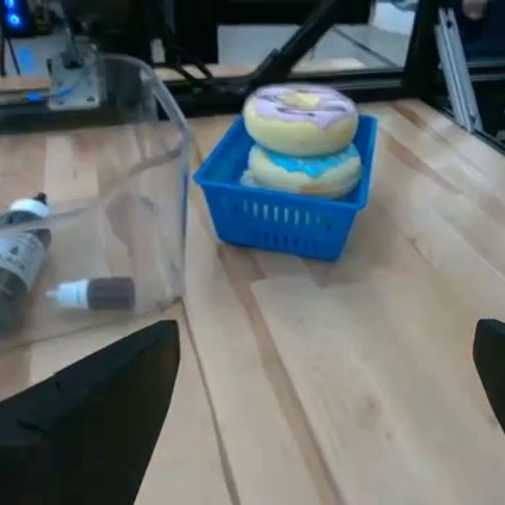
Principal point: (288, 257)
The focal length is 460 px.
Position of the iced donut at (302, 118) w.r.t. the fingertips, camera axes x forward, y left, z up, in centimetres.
(19.0, 0.1, 11.0)
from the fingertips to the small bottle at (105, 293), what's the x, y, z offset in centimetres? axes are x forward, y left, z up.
(14.7, 11.4, -0.2)
